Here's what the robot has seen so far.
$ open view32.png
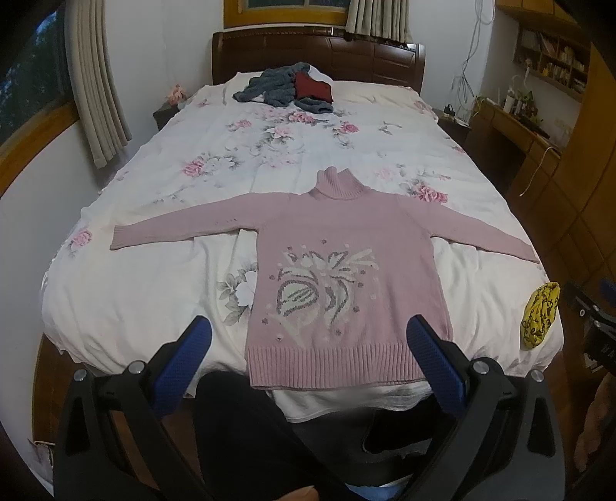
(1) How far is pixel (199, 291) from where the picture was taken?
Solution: Pixel (199, 291) sits about 44.8 centimetres away.
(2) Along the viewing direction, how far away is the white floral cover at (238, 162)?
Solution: I'd estimate 78.7 centimetres.
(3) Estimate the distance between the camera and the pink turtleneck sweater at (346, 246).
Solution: Maybe 55.4 centimetres.
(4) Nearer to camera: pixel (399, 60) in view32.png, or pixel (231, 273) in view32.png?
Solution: Pixel (231, 273) in view32.png is nearer the lens.
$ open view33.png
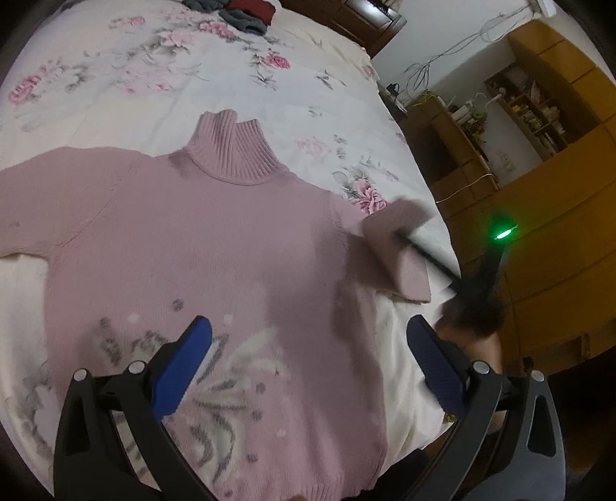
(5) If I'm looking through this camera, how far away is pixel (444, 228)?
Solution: It's 71.8 centimetres away.
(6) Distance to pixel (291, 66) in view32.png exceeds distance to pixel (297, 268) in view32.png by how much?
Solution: 78.7 centimetres, approximately.
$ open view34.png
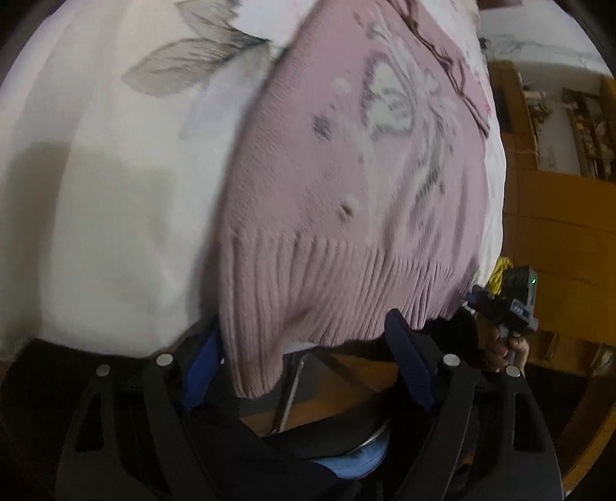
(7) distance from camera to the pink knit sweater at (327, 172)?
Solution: Maybe 10.1 centimetres.
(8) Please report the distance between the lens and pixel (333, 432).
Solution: About 26.2 centimetres from the camera.
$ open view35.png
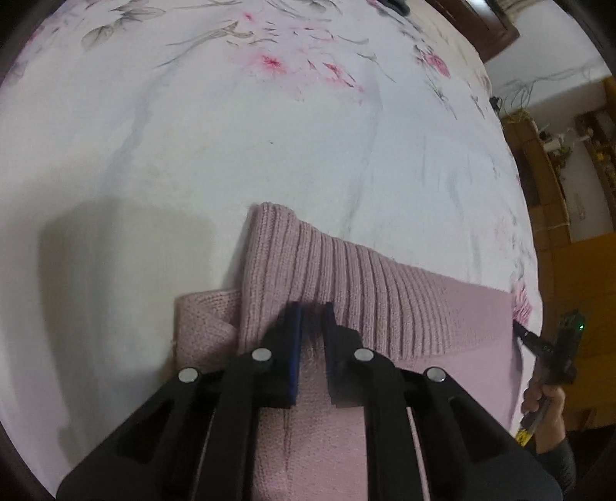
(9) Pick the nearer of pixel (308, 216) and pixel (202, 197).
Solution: That's pixel (202, 197).
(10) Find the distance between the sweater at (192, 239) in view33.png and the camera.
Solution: 24.9 centimetres, roughly.
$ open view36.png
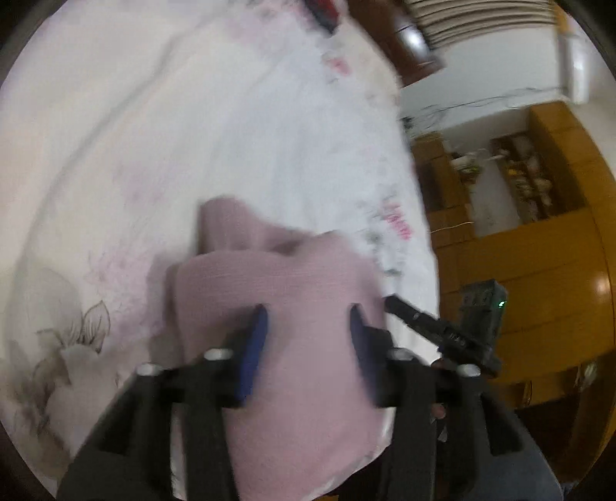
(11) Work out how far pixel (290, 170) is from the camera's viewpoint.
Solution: The depth is 29.5 centimetres.
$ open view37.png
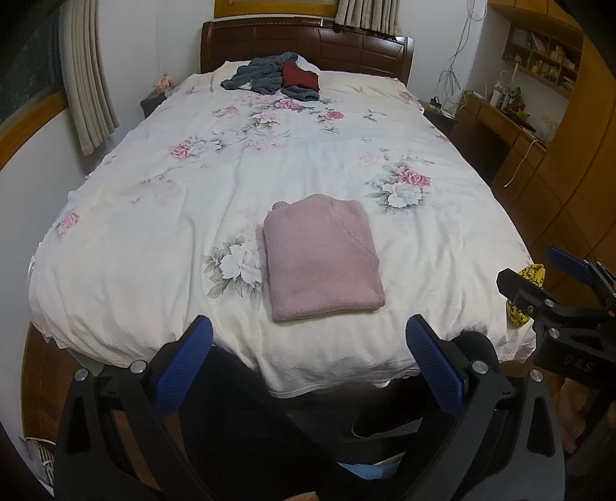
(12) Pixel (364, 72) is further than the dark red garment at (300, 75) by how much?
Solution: 31.6 centimetres.
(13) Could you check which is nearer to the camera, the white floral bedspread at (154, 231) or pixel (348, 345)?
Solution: That's pixel (348, 345).
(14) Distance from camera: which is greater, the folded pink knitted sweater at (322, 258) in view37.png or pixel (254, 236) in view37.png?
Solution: Pixel (254, 236) in view37.png, I'd say.
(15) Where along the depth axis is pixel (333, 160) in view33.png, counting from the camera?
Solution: Depth: 47.5 centimetres.
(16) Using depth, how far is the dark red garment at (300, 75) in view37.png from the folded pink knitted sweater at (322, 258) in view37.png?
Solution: Just about 136.9 centimetres.
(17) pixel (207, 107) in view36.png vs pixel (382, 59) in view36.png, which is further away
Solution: Pixel (382, 59) in view36.png, I'd say.
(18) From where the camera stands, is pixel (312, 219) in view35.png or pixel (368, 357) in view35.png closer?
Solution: Pixel (368, 357) in view35.png is closer to the camera.
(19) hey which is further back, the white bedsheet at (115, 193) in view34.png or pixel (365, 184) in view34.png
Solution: pixel (365, 184) in view34.png
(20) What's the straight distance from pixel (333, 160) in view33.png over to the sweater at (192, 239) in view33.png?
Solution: Straight line: 34.4 centimetres.
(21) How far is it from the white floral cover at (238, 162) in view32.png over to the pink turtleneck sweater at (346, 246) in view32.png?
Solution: That's roughly 51.9 centimetres.
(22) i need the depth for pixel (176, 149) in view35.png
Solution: Maybe 8.4 centimetres.
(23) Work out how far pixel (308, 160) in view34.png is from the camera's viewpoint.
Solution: Estimated at 9.2 centimetres.
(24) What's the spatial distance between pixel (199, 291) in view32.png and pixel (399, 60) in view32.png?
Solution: roughly 213.8 centimetres
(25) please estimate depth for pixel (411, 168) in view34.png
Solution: Estimated at 15.4 centimetres.
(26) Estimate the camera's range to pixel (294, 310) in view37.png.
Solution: It's 39.6 centimetres away.
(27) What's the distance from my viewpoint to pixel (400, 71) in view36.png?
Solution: It's roughly 128.5 centimetres from the lens.
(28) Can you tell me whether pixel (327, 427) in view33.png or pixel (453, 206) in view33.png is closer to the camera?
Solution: It looks like pixel (327, 427) in view33.png is nearer.
